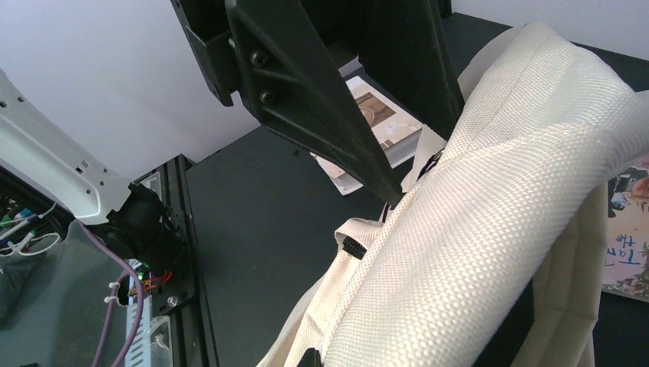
(1) Distance, pixel (544, 198) to pixel (62, 200)?
A. 48.7cm B. 71.4cm C. 153.5cm D. 104.7cm
Solution: A
(2) Depth of pixel (358, 99) from the viewer?
A. 58.9cm B. 33.5cm
Solution: A
(3) Can you tell me which is farther away, pixel (220, 141) or pixel (163, 15)?
A. pixel (220, 141) B. pixel (163, 15)
Solution: A
(4) If I'm looking through this camera, how far away is pixel (169, 193)?
A. 67.9cm B. 32.5cm
Solution: A
(5) What's the distance to pixel (544, 198) from the camera position?
A. 13.3cm B. 6.2cm C. 2.9cm
Solution: B
(6) Does pixel (62, 200) lie beyond 23cm of the camera?
A. Yes B. No
Solution: A
(7) Would you say pixel (436, 53) sits under 5cm away from the camera?
A. Yes B. No
Solution: B
(8) Estimate the real-world distance between pixel (436, 53) and pixel (169, 193).
A. 66.3cm B. 105.3cm C. 41.8cm D. 26.3cm
Solution: A
